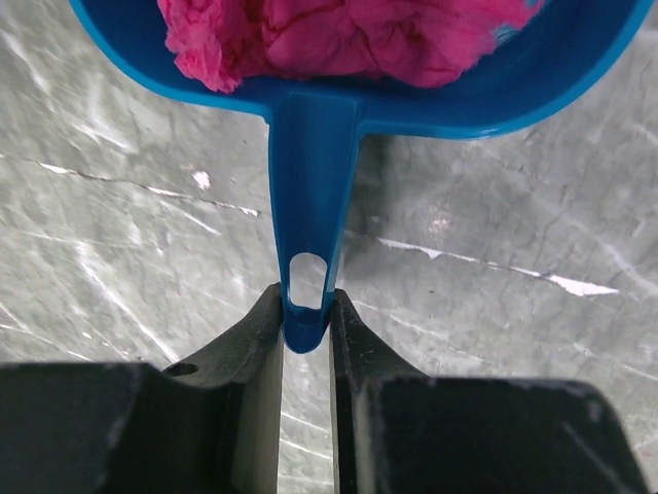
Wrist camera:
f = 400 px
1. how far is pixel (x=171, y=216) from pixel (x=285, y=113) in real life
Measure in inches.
Estimated: 3.0 in.
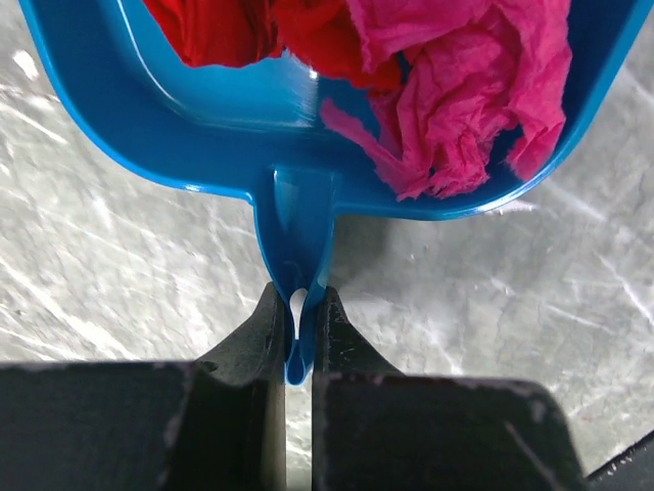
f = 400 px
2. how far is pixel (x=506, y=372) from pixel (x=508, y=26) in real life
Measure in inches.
Estimated: 5.5 in.
